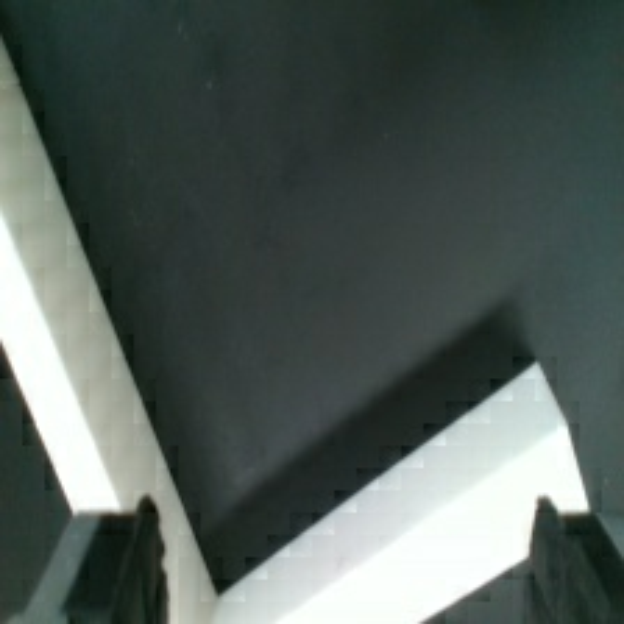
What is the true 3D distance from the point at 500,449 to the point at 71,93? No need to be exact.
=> around 18 centimetres
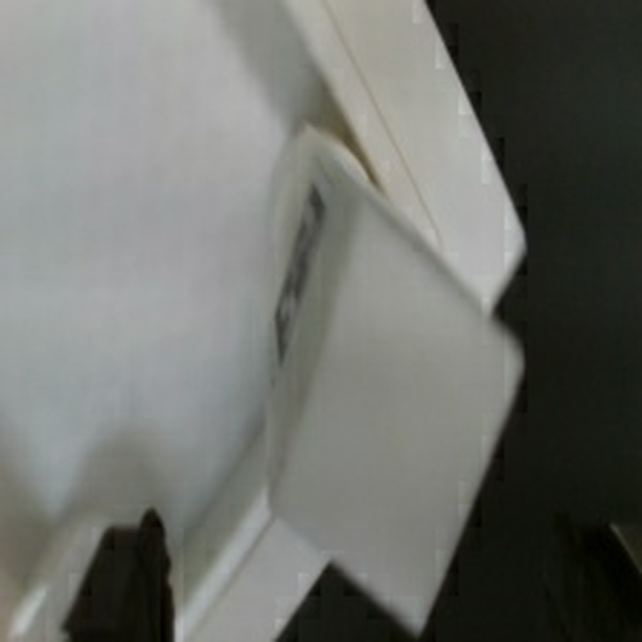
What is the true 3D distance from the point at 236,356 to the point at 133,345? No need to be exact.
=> around 4 centimetres
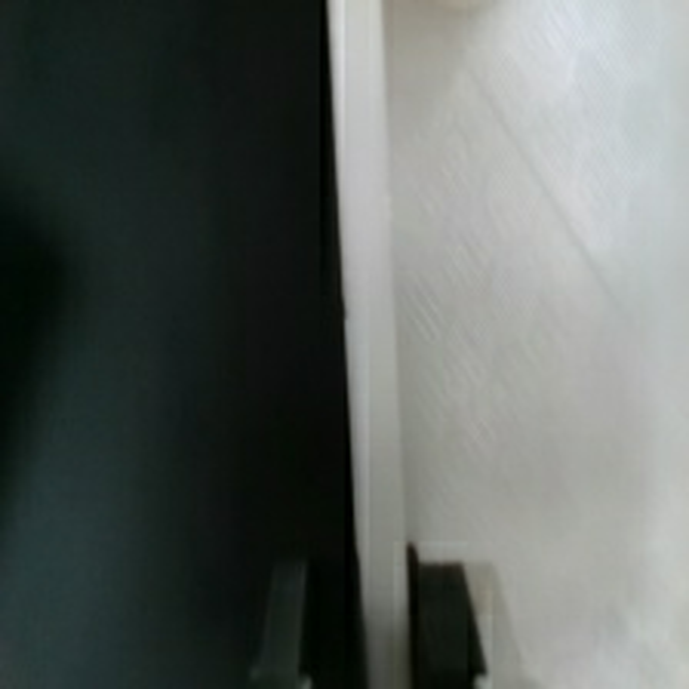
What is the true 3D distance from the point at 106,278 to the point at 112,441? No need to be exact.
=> around 2 centimetres
